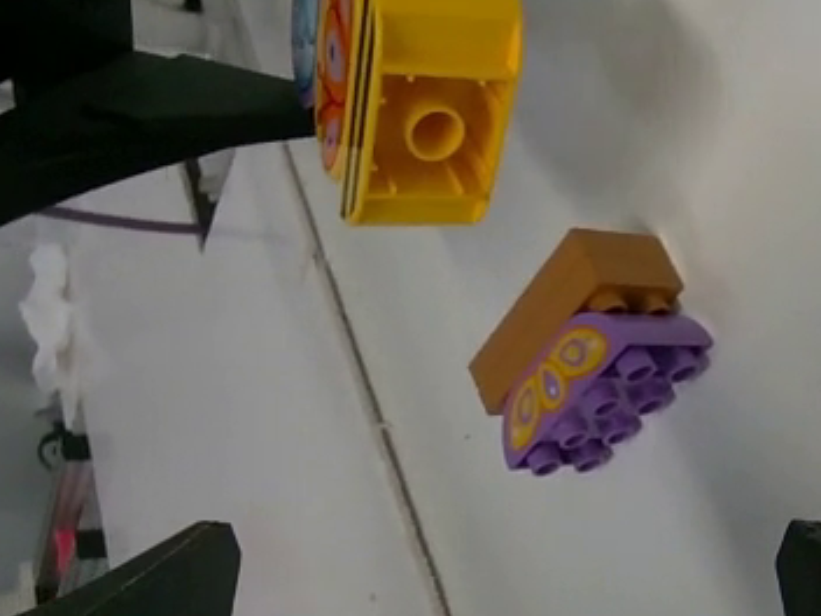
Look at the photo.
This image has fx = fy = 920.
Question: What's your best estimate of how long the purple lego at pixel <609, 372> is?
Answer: My estimate is 6.1 centimeters.

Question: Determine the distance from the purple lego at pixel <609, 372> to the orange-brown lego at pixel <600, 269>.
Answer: I get 2.6 centimeters.

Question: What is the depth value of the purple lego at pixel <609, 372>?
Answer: 23.6 centimeters from the camera.

